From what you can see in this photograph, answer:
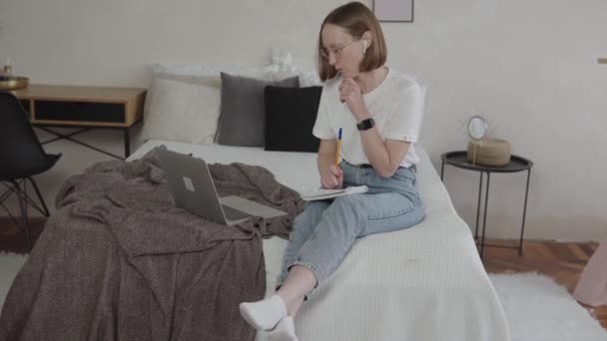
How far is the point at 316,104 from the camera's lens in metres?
3.59

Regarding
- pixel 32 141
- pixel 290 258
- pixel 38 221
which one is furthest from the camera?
pixel 38 221

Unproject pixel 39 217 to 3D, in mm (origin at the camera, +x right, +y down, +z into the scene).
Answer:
(-1506, 270, 4184)

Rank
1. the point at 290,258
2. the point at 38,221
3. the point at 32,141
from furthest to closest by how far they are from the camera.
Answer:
the point at 38,221 → the point at 32,141 → the point at 290,258

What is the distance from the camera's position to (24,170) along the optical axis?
348cm

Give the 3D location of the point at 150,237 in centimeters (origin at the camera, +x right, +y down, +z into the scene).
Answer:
(-48, 21, 231)

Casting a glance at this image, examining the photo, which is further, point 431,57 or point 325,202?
point 431,57

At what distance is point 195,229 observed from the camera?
2322 mm

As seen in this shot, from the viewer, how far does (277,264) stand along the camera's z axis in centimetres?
228

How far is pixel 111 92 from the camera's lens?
155 inches

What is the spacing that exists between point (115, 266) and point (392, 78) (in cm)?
108

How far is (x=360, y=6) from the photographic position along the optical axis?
2.36 meters

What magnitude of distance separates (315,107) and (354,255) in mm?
1518

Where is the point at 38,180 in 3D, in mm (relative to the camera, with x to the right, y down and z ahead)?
(-1529, 60, 4230)

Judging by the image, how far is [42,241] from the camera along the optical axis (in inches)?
92.5

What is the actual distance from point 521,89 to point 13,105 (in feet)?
8.43

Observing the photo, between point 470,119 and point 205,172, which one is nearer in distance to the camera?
point 205,172

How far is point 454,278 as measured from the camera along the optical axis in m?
2.12

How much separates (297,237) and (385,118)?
1.59ft

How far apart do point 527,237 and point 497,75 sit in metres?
0.93

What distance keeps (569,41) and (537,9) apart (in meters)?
0.24

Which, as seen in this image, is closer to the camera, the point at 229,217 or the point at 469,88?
the point at 229,217

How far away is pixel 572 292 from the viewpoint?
330 cm
